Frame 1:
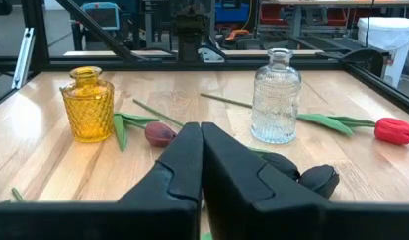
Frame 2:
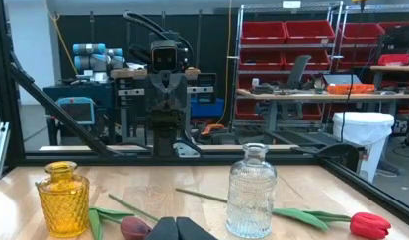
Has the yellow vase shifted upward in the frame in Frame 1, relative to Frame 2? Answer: Yes
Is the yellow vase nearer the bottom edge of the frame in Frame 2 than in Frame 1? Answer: Yes
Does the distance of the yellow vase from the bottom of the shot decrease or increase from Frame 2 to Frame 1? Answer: Increase
